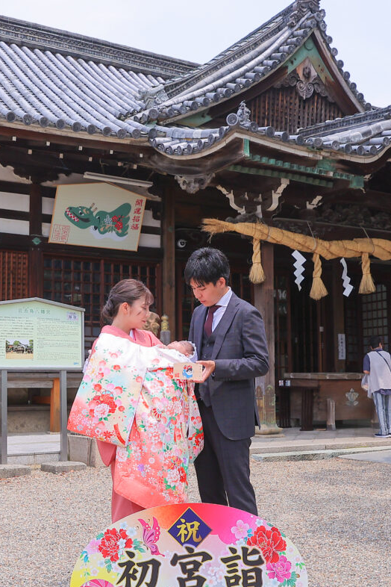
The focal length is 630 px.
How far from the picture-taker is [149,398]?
9.84 ft

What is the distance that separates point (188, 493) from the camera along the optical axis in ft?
19.4

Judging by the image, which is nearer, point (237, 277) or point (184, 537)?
point (184, 537)

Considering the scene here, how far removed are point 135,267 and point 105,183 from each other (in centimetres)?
146

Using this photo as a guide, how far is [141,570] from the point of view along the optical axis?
2.82 meters

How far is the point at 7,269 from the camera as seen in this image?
9266 mm

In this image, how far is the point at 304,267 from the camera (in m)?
12.3

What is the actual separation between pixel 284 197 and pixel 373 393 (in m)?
3.49

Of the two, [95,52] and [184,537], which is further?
[95,52]

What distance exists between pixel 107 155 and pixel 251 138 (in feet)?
7.10

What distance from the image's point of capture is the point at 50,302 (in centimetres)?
738

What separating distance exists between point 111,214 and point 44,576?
6.89m

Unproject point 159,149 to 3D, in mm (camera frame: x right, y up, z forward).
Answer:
(-492, 1944, 8640)

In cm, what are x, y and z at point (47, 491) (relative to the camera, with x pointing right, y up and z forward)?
(-144, -192, 607)

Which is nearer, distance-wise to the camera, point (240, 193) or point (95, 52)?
point (240, 193)

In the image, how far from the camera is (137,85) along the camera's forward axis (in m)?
13.7

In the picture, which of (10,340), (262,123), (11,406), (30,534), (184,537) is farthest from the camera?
(262,123)

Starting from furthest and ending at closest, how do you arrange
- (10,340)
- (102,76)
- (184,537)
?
(102,76), (10,340), (184,537)

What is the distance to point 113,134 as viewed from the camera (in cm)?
849

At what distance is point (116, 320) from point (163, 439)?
65 cm

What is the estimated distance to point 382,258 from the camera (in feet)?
38.2

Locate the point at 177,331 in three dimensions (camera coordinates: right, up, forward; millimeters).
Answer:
(-296, -648, 10670)

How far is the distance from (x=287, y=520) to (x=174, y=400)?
2.49 m
